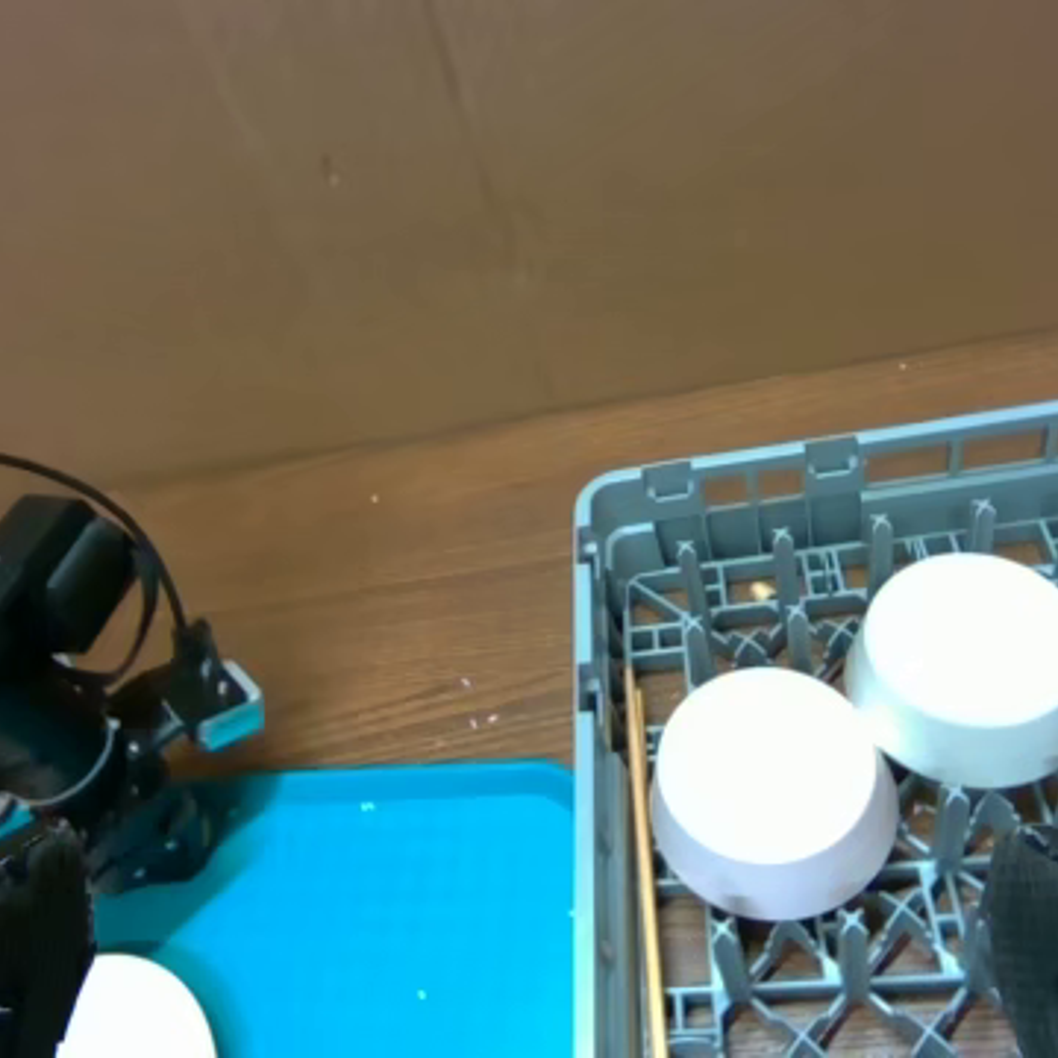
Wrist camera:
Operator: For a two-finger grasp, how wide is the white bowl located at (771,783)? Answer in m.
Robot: About 0.108 meters across.
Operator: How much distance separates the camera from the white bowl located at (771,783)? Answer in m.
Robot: It's roughly 0.424 meters from the lens.
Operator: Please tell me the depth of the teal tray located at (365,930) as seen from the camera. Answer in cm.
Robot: It's 52.6 centimeters away.
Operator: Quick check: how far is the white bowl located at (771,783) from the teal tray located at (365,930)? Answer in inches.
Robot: That's roughly 9.8 inches.
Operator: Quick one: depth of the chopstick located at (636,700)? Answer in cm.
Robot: Roughly 56.0 centimeters from the viewpoint.
